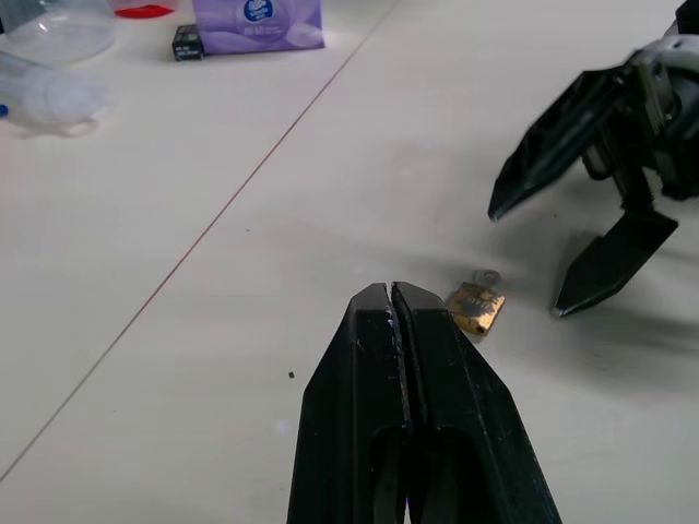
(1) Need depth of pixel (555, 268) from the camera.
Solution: 23 cm
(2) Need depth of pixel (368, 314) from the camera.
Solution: 8 cm
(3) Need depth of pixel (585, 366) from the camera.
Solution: 19 cm
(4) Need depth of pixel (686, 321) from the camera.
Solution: 20 cm
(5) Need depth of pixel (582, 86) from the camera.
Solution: 17 cm
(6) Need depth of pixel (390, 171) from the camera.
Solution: 28 cm
